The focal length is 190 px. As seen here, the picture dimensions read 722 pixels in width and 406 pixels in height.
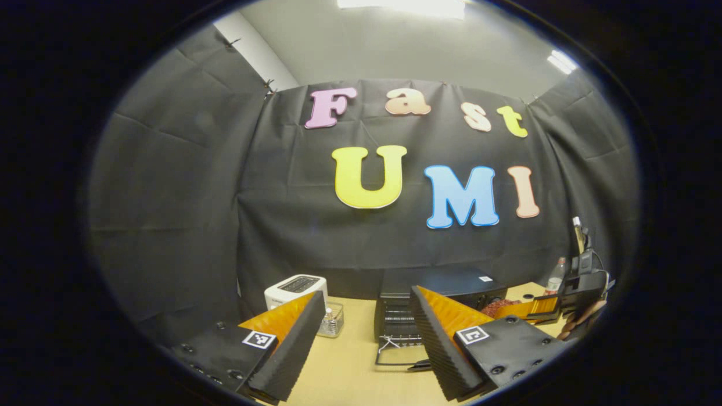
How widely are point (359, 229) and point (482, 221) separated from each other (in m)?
0.575

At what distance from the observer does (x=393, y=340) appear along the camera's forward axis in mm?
363

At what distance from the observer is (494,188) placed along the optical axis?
2.462ft

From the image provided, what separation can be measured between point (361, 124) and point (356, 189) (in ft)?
1.372

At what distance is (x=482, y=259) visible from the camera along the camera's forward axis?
26.87 inches

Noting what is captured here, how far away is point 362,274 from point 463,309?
2.348 feet

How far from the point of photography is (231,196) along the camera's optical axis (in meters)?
0.754

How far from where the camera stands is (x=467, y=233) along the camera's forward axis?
72.5 cm

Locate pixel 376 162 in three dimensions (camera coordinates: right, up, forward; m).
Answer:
(0.071, 0.217, 0.849)

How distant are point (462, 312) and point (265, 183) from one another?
0.960 metres

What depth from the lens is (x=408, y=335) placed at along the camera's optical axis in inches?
14.66

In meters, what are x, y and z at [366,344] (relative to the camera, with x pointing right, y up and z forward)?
(0.017, -0.458, 0.381)

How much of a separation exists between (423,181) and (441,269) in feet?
1.439

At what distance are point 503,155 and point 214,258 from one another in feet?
5.131

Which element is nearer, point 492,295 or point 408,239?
point 492,295

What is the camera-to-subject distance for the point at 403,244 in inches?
29.75

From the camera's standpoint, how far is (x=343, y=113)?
0.948m

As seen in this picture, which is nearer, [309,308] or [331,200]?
[309,308]

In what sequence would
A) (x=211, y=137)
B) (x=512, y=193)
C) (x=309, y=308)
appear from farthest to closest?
1. (x=512, y=193)
2. (x=211, y=137)
3. (x=309, y=308)

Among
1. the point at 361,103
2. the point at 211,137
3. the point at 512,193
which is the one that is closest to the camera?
the point at 211,137

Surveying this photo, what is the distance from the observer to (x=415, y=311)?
115mm

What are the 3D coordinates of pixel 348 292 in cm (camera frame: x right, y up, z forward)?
(-5.5, -45.3, 74.0)
